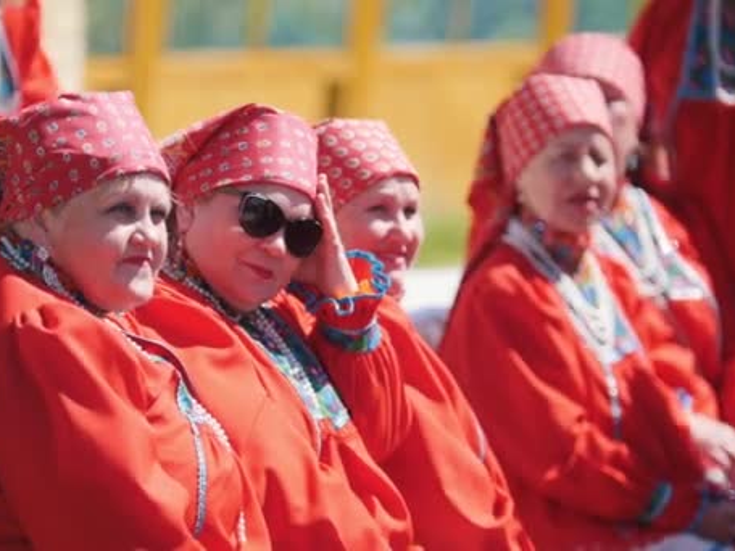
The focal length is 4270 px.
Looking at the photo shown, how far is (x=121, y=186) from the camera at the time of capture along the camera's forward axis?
660cm

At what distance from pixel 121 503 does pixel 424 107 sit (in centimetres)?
1656

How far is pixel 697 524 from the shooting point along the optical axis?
962cm

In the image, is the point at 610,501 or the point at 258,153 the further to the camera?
the point at 610,501

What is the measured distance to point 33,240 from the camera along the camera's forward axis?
6599 mm

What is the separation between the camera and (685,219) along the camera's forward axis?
10990 millimetres

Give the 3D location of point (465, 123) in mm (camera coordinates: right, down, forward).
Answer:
(534, -833, 23347)

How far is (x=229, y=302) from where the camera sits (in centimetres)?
754

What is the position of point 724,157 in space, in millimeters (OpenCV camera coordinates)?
(919, -305, 10990)

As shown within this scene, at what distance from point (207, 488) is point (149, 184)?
1.59 ft

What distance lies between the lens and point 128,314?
7.11 m

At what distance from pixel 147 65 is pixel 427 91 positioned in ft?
10.3

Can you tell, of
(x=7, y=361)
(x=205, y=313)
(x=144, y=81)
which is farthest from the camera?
(x=144, y=81)

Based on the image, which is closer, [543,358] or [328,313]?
[328,313]

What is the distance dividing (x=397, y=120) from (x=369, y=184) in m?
14.1

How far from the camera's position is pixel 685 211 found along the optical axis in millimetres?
11013

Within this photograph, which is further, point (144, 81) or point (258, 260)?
point (144, 81)

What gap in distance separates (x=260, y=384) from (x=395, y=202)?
4.20 ft

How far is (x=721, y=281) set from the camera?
10818 mm

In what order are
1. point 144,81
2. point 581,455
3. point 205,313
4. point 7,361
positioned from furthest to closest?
point 144,81 > point 581,455 > point 205,313 > point 7,361

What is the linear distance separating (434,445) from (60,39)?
22.1ft

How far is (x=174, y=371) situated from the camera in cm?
679

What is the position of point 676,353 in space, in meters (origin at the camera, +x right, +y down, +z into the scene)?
(0.73, 0.19, 10.11)
